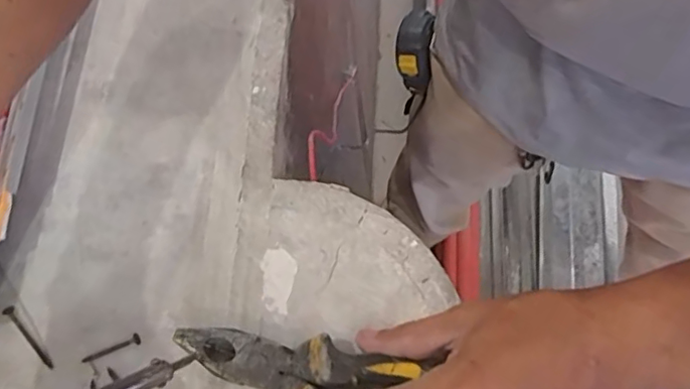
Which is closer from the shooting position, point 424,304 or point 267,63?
point 424,304

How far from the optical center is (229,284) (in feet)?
1.066

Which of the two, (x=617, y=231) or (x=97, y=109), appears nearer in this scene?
(x=97, y=109)

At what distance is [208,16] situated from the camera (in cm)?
40.3

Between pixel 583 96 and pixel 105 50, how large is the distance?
0.364 m

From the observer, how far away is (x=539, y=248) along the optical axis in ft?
3.577

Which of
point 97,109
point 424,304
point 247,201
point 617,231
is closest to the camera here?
point 424,304

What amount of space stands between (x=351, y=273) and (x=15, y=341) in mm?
204

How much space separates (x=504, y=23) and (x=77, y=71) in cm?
32.0

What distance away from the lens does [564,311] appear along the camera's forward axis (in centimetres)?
24.5

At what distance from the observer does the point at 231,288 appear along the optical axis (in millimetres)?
324

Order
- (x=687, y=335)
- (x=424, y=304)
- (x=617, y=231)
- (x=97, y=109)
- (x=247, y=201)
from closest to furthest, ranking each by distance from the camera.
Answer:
(x=687, y=335)
(x=424, y=304)
(x=247, y=201)
(x=97, y=109)
(x=617, y=231)

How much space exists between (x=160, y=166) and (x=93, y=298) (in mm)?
92

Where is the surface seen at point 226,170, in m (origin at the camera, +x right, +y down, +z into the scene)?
(-0.075, -0.014, 0.355)

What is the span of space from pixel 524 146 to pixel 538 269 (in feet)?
2.007

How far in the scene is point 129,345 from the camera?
0.315 m

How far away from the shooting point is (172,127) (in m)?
0.370

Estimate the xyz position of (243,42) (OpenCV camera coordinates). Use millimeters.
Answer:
(-70, -102, 392)

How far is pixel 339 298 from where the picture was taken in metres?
0.315

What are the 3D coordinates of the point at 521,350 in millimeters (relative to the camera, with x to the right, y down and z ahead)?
(72, 65, 232)

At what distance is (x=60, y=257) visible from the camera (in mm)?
343

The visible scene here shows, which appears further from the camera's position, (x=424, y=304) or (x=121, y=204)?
(x=121, y=204)

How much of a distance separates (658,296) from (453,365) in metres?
0.088
